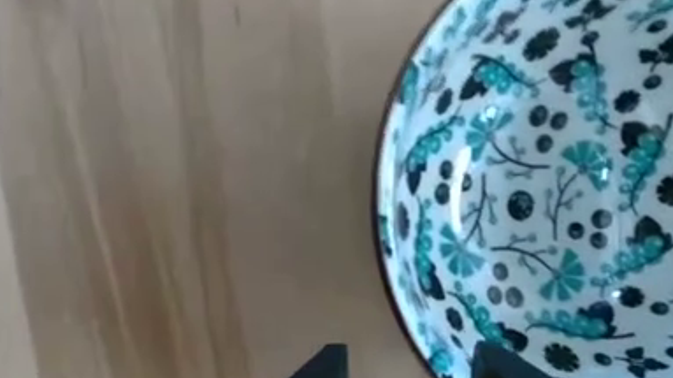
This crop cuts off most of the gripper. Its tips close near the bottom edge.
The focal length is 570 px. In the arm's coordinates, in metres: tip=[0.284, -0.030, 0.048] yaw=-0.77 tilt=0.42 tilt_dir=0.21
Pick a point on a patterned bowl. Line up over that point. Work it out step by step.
Patterned bowl: at (600, 169)
Going straight down, the gripper lands at: (409, 362)
Gap right in the image ≈ 0.071 m
Gap up in the image ≈ 0.047 m
Image right, in the arm's axes = (cos(yaw), sin(yaw)) = (cos(-0.77), sin(-0.77)) = (0.718, -0.696)
Image up, in the arm's axes = (-sin(yaw), cos(yaw)) = (0.696, 0.718)
Move = gap right × image right + gap up × image up = 0.071 × (0.718, -0.696) + 0.047 × (0.696, 0.718) = (0.084, -0.016) m
New position = tip + move = (0.284, -0.030) + (0.084, -0.016) = (0.368, -0.046) m
Length of the move = √(0.084² + (-0.016)²) = 0.086 m
Lined up before moving (within 0.02 m)? 0.086 ≥ 0.02, so no
